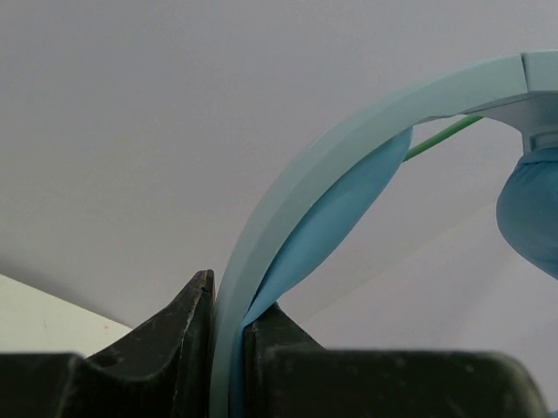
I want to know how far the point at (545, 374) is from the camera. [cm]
It's roughly 73.0 cm from the lens.
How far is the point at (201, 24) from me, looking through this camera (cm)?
About 52.0 cm from the camera.
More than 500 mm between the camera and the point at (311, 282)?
Yes.
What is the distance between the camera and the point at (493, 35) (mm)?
I'd estimate 661 mm.
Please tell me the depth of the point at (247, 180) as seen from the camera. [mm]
Roughly 693 mm.
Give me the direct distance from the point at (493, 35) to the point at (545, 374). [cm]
The distance is about 54.5 cm.
